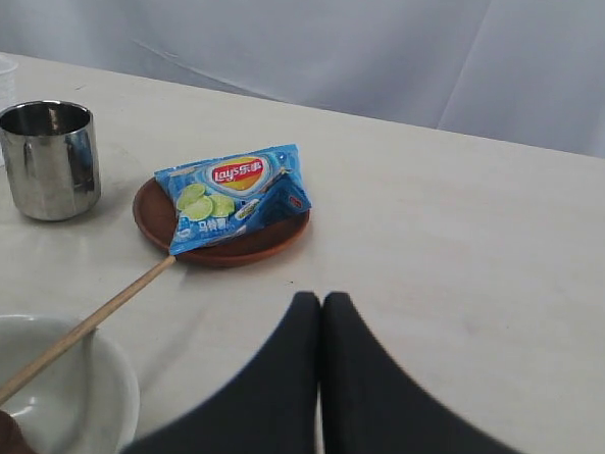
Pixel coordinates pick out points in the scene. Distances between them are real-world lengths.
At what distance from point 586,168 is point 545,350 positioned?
1.170 feet

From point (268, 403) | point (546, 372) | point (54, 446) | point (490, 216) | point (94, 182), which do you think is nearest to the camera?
point (268, 403)

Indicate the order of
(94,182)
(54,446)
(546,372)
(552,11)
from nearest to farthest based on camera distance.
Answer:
(54,446) < (546,372) < (94,182) < (552,11)

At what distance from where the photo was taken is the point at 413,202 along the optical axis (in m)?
0.52

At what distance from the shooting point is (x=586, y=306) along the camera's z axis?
414 millimetres

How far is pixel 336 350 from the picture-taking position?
0.298ft

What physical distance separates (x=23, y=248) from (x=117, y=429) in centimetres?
21.2

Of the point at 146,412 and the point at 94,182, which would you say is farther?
the point at 94,182

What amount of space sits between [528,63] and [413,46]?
188 millimetres

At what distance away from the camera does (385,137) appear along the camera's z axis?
63.6cm

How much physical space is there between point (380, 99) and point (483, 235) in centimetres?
50.9

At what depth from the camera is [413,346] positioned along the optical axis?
357 mm

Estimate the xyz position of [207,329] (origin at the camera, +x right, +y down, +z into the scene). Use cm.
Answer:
(-6.4, 6.9, 34.7)

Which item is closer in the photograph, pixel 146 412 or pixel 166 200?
pixel 146 412

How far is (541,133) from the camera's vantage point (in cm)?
86.4

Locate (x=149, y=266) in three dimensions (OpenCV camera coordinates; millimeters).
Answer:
(-117, 30, 389)

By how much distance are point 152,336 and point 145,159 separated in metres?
0.24

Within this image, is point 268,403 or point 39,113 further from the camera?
point 39,113

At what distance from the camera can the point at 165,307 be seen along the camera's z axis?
358 millimetres

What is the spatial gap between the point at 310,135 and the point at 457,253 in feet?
0.82

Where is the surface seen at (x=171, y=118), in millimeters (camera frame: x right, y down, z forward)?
(-157, -130, 602)

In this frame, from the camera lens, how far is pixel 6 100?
17.66 inches

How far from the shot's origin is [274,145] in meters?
0.58
